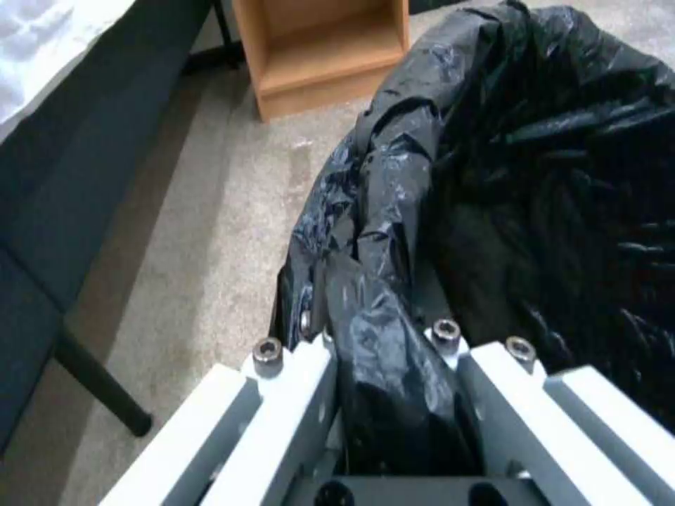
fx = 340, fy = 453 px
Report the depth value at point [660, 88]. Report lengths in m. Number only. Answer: 0.152
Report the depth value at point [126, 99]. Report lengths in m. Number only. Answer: 0.497
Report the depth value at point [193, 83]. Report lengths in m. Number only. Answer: 1.130
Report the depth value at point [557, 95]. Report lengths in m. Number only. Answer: 0.162
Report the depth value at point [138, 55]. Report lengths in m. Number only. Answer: 0.536
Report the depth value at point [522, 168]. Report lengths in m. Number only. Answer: 0.180
